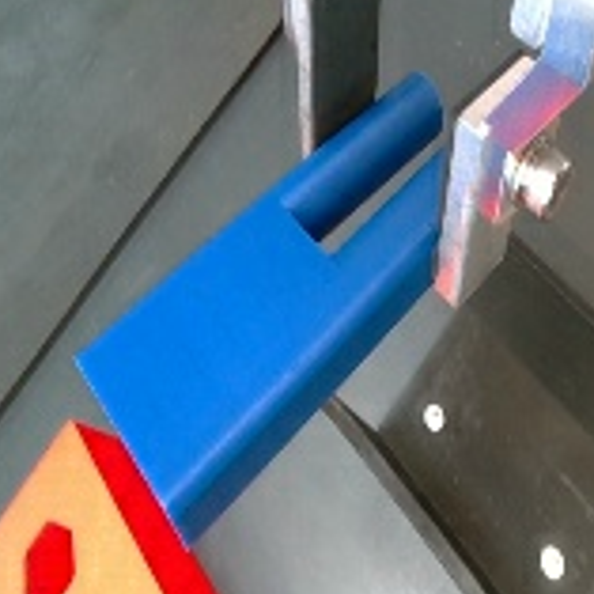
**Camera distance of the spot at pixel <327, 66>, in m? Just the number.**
0.145

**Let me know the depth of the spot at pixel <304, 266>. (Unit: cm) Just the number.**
13.3

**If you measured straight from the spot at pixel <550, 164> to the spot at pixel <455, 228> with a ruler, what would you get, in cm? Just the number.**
2.4

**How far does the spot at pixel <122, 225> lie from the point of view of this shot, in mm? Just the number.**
421

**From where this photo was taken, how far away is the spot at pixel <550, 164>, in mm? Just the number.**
107

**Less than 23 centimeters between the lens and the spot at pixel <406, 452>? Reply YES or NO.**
NO.

